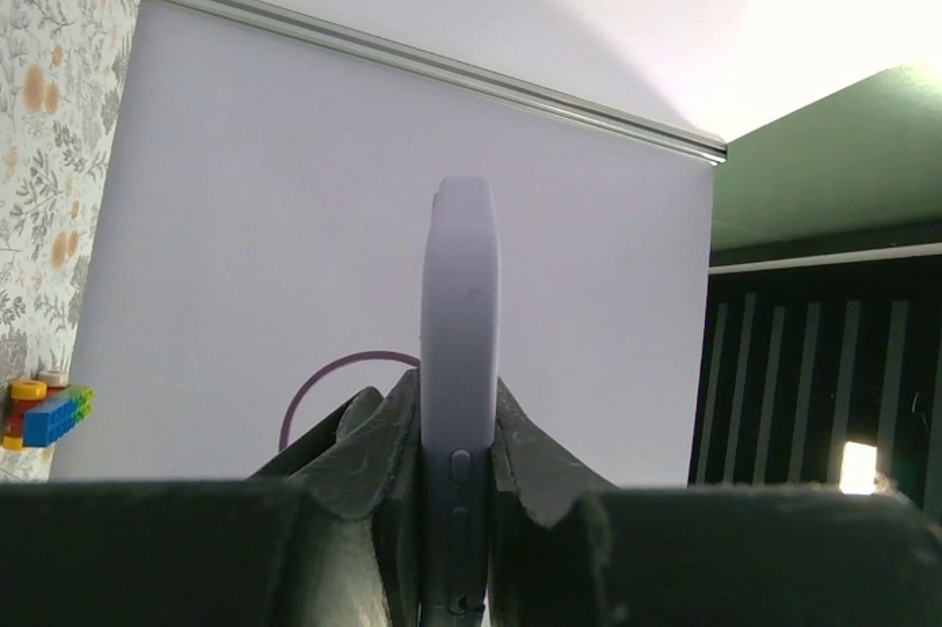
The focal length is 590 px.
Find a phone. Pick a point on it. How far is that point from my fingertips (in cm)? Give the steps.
Where the fingertips would meet: at (456, 381), depth ≈ 14.9 cm
Phone: at (460, 267), depth ≈ 9.3 cm
Forward = object depth − fingertip depth = 9.3 − 14.9 = -5.6 cm
Right of the fingertips ≈ 0.1 cm
Down from the fingertips ≈ -2.5 cm
Distance = √(forward² + right² + down²) = √((-5.6)² + 0.1² + (-2.5)²) = 6.1 cm
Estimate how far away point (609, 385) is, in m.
0.958
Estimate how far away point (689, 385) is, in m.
1.004
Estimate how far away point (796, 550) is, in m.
0.032
